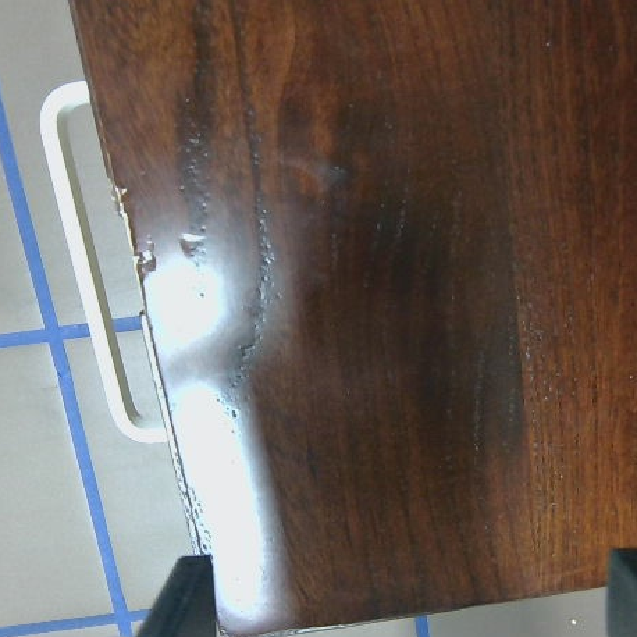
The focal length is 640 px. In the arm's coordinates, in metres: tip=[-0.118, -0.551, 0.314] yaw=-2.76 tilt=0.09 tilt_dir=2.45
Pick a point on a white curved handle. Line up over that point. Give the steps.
White curved handle: pixel (68, 96)
Where the gripper would land: (375, 422)
Gap right in the picture ≈ -0.128 m
Gap up in the picture ≈ 0.138 m
Picture right, in the arm's axes = (cos(yaw), sin(yaw)) = (cos(-2.76), sin(-2.76)) = (-0.928, -0.372)
Picture up, in the arm's axes = (-sin(yaw), cos(yaw)) = (0.372, -0.928)
Move = gap right × picture right + gap up × picture up = -0.128 × (-0.928, -0.372) + 0.138 × (0.372, -0.928) = (0.170, -0.080) m
New position = tip + move = (-0.118, -0.551) + (0.170, -0.080) = (0.052, -0.631) m
Distance to move = √(0.170² + (-0.080)²) = 0.188 m
Lined up already (within 0.02 m)? 0.188 ≥ 0.02, so no
